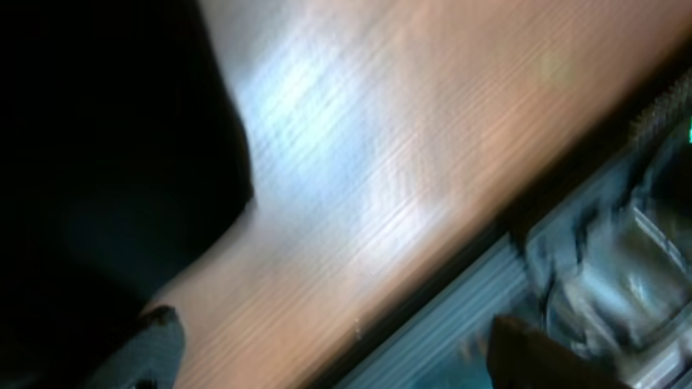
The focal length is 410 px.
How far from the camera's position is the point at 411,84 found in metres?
0.150

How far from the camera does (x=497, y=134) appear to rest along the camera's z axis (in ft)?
0.616

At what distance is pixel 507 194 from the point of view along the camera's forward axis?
8.59 inches

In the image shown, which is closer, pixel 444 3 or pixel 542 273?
pixel 444 3

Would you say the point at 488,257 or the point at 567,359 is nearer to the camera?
the point at 567,359

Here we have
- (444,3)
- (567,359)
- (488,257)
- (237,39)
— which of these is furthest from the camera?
(488,257)

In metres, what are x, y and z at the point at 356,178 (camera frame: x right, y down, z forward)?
(0.004, -0.007, 0.165)

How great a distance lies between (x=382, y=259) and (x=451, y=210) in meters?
0.042

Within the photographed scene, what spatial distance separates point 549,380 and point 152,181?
0.115 meters

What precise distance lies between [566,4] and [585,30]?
0.068ft

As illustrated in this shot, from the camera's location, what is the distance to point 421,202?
0.191 meters

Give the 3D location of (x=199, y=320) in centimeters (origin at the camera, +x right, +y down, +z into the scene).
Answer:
(-6.2, 5.3, 17.1)

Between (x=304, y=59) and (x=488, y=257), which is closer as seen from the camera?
(x=304, y=59)

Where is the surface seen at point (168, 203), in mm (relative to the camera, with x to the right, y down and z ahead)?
(-58, 3, 132)

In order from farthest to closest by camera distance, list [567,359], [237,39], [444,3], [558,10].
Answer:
[558,10], [444,3], [237,39], [567,359]

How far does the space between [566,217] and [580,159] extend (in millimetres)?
31

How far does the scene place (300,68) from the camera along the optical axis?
128mm

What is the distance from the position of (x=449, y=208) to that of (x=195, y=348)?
135mm

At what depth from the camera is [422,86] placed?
0.154 m

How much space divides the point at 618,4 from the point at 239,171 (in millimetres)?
176

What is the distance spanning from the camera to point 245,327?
0.187m

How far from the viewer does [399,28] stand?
0.135 m

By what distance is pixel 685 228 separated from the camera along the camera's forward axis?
0.630ft
